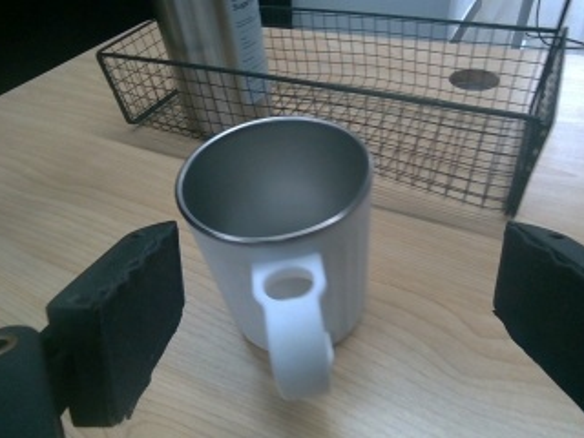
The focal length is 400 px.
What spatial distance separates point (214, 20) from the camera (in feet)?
1.018

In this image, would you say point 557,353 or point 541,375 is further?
point 541,375

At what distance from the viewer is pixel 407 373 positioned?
204mm

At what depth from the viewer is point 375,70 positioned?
0.448 m

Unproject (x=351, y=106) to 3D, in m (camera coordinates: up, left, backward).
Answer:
(0.110, -0.058, -0.386)

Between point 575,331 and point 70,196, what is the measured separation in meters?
0.377

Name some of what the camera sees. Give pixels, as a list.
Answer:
- mug [278,227]

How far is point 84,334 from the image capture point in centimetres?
6.1

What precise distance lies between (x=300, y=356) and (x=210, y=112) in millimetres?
278

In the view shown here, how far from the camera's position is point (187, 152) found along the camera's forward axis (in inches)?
14.80

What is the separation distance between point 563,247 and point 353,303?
0.432 ft

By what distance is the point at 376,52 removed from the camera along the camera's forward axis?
483 millimetres

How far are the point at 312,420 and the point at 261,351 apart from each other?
0.047m

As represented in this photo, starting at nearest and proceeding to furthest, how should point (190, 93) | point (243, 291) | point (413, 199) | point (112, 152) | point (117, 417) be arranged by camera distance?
point (117, 417), point (243, 291), point (413, 199), point (190, 93), point (112, 152)

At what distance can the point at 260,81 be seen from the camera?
35.9cm

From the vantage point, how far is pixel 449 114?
1.210 feet

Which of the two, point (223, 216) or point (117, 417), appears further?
point (223, 216)

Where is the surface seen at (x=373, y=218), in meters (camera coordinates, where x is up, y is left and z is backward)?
(0.001, -0.059, -0.285)
